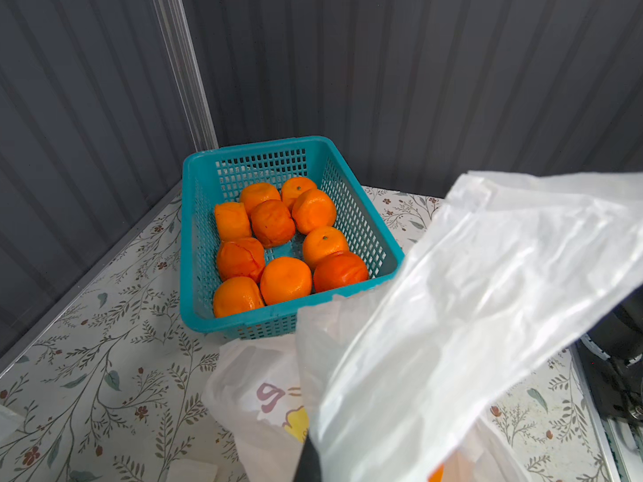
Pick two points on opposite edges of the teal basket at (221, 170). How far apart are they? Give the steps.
Actual span ≈ 26.2 cm
Edges: (182, 250), (384, 223)
Span in the image = √((384 - 182)² + (250 - 223)²) = 204 px
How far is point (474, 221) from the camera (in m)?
0.070
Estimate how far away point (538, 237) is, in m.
0.065
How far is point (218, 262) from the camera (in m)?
0.416
